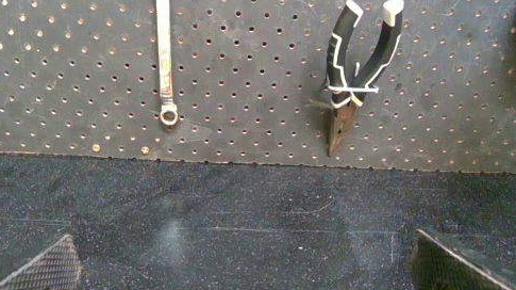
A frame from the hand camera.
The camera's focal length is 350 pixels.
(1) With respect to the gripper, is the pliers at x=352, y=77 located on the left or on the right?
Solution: right
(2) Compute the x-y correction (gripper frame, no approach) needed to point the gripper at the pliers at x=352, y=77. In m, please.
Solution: 0.098 meters to the right / 0.034 meters down
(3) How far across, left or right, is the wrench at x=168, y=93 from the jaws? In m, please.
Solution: 0.083 meters to the left
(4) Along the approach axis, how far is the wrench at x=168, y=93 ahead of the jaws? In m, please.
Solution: approximately 0.249 meters
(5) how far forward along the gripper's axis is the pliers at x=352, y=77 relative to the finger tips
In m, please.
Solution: approximately 0.260 meters
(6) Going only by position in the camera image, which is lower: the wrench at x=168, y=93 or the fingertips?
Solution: the fingertips
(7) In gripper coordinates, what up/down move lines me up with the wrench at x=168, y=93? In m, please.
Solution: 0.052 meters down
